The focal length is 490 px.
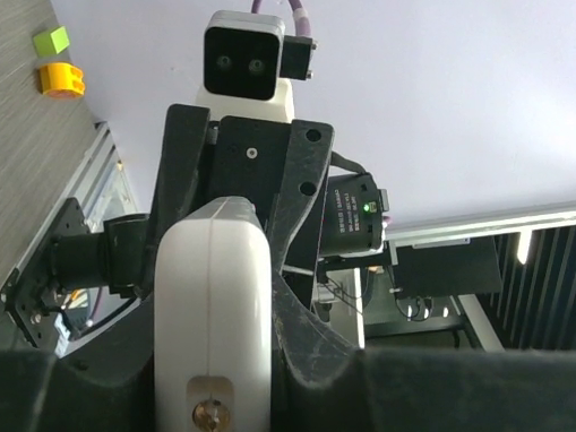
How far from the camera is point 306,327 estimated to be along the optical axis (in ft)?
0.33

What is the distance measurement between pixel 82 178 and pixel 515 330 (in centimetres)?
432.6

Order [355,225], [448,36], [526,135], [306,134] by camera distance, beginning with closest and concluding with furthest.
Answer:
[306,134] → [355,225] → [448,36] → [526,135]

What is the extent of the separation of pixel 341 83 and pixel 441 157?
0.23 metres

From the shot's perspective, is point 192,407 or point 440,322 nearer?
point 192,407

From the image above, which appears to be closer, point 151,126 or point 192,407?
point 192,407

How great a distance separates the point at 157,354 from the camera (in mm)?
69

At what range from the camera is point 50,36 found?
0.56m

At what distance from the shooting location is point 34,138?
0.53 m

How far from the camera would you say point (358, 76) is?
0.76 meters

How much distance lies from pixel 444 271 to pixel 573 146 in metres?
0.33

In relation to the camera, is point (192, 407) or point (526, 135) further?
point (526, 135)

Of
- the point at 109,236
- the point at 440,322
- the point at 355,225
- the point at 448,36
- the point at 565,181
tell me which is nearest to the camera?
the point at 355,225

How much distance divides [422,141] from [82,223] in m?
0.55

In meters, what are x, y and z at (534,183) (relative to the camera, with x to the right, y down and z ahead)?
(0.425, -0.057, 0.904)

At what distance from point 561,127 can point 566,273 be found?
124.35 inches

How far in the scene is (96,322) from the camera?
0.09m

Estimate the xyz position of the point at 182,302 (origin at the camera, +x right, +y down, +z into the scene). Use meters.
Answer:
(-0.015, 0.012, 0.068)

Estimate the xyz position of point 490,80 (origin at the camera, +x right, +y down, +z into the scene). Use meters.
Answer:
(0.307, -0.208, 0.785)

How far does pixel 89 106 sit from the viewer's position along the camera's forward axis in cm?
73.6

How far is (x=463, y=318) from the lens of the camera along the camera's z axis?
16.801 ft

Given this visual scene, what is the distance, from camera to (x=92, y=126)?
716 mm

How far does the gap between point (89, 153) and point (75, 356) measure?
2.232 ft
